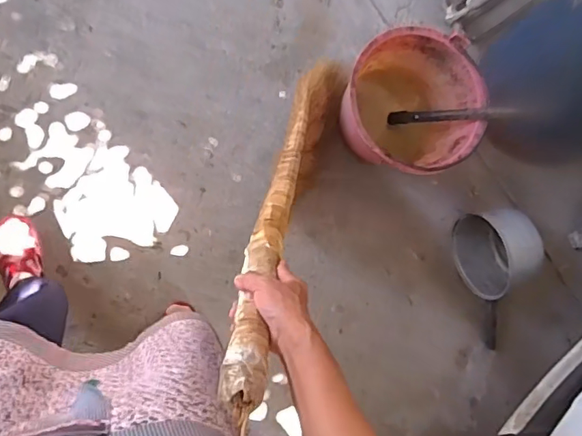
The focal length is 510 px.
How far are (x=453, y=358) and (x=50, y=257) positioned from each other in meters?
0.955

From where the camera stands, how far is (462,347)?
124.7 cm

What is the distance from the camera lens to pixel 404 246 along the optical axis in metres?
1.222

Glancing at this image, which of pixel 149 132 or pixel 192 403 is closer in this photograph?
pixel 192 403

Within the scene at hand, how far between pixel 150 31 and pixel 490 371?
1163 millimetres

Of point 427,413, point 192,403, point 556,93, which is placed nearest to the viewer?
point 192,403

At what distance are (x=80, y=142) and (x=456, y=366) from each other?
3.341 feet

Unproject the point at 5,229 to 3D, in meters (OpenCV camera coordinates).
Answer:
(-0.550, 0.022, 0.986)

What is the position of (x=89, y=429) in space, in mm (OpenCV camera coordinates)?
(-145, 152, 368)

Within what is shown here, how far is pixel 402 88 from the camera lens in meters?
1.200

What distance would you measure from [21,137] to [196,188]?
1.240ft

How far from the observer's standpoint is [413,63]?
115.0cm

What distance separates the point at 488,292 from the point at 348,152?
1.475ft

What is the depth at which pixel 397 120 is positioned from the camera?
117.5cm

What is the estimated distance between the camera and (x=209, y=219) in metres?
1.144

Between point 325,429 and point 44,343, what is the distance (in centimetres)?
48.0

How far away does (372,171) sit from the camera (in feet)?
3.891

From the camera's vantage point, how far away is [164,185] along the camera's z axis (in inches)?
44.53

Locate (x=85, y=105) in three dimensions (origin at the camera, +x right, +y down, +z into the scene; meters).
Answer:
(-0.444, -0.243, 1.108)

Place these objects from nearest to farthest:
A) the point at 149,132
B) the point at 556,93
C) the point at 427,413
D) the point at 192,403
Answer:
the point at 192,403 < the point at 556,93 < the point at 149,132 < the point at 427,413

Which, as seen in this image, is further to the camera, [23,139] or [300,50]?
[300,50]

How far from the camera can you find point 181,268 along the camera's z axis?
3.702ft

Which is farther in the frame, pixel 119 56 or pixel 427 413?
pixel 427 413
